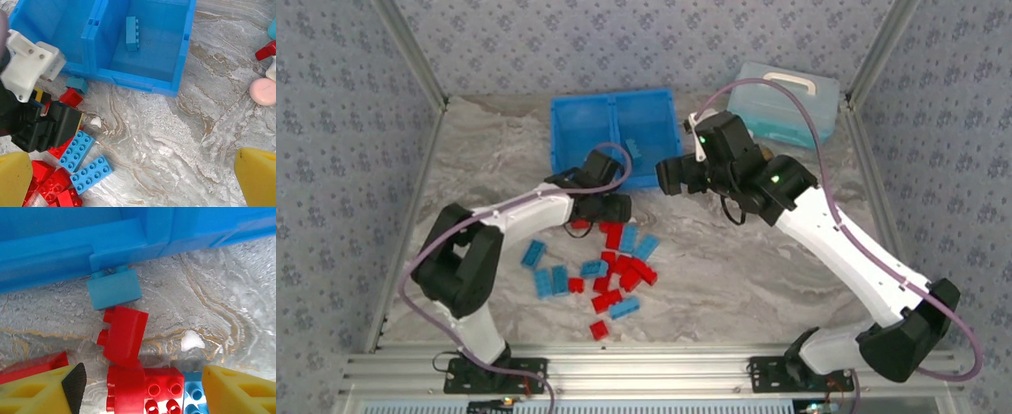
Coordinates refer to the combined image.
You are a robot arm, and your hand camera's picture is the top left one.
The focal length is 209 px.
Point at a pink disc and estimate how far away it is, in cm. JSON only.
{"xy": [264, 92], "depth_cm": 35.4}
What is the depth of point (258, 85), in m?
0.360
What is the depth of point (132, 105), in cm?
39.0
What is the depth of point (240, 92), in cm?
37.8
